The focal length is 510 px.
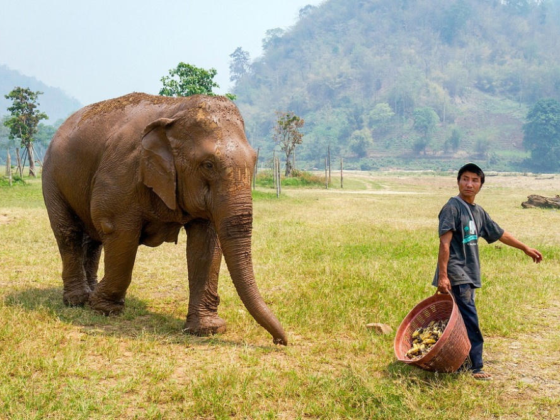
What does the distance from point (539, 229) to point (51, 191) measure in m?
13.7

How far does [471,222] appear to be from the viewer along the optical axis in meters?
4.83

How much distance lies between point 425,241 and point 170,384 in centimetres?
922

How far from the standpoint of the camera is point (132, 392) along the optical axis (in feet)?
14.5

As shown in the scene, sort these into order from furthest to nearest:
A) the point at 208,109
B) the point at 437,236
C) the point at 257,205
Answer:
the point at 257,205
the point at 437,236
the point at 208,109

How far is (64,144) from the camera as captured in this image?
6.79m

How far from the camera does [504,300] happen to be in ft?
24.3

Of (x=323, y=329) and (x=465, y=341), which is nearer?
(x=465, y=341)

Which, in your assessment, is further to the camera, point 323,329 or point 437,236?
point 437,236

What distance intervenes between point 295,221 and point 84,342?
37.1 feet

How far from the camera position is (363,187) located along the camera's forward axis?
140 feet

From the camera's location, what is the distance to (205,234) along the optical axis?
20.1 ft

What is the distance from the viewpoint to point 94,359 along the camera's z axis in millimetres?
5082

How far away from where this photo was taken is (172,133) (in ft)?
18.7

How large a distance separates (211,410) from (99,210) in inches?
119

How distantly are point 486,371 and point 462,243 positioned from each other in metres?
1.32

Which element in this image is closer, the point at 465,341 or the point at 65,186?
the point at 465,341

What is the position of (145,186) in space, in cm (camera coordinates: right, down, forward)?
(-156, -27, 594)

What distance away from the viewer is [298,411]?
13.4ft

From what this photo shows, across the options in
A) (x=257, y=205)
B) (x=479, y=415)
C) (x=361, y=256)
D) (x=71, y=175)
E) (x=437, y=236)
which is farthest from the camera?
(x=257, y=205)

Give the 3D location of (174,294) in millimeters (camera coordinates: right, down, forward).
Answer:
(-1635, 1305, 7897)

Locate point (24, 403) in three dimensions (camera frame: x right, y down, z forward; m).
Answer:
(-2.01, 1.53, 4.03)

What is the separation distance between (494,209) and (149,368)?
19.9 metres
